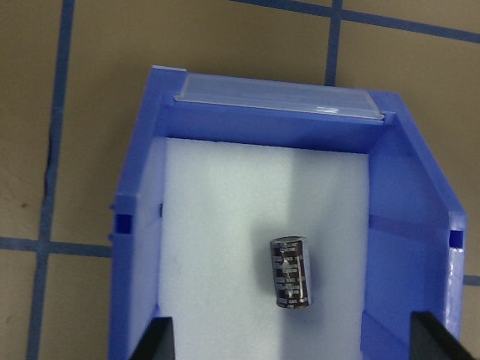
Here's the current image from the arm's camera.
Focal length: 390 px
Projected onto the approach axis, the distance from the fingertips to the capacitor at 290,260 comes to 144 mm.
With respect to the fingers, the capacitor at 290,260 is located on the right.
